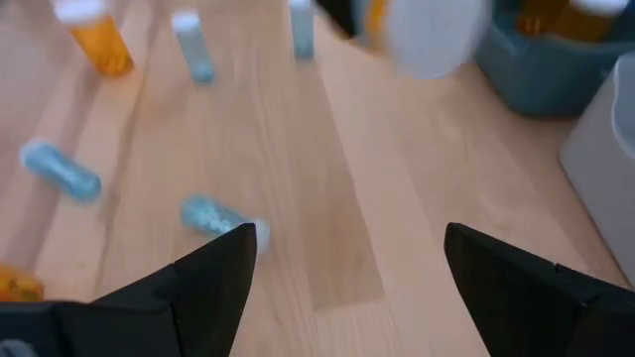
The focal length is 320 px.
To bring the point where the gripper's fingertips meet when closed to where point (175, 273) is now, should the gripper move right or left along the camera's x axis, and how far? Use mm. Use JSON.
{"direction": "left", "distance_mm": 42}

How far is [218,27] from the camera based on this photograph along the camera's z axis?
1.326ft

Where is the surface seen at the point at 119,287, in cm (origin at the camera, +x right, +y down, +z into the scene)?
(-13.4, 7.1, 21.4)

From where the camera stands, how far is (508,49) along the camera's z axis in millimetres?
280

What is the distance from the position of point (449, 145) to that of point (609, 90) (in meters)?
0.11

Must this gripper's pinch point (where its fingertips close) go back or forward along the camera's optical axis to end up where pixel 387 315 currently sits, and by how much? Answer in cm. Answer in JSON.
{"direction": "forward", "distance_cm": 9.2}

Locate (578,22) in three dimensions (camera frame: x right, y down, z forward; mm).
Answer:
(244, -149, 299)

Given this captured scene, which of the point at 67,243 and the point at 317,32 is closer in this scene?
the point at 67,243

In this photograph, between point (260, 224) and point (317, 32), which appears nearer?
point (260, 224)

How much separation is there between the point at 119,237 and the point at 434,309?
8.87 inches

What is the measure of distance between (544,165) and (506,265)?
0.797 feet

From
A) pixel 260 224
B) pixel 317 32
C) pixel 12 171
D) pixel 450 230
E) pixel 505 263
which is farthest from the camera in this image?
pixel 317 32

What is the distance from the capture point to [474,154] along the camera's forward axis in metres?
0.28

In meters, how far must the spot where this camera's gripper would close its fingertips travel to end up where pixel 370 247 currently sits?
0.12

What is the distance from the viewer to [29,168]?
0.25 m

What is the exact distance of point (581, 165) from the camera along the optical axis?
0.24 meters

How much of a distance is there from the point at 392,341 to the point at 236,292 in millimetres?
140

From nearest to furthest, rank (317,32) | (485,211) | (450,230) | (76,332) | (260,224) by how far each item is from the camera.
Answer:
(76,332) < (450,230) < (260,224) < (485,211) < (317,32)

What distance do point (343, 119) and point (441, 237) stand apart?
0.454 ft

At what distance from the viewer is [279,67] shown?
1.155 ft

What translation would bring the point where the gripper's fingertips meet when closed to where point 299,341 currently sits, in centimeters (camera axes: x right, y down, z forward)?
(-2.2, 7.9, 8.4)

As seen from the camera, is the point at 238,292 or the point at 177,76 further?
the point at 177,76

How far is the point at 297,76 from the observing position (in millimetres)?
342

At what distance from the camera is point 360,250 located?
226 millimetres

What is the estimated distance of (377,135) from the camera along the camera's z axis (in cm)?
29.1

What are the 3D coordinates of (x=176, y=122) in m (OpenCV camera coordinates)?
(-0.135, -0.055, 0.304)

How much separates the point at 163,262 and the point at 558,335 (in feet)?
0.74
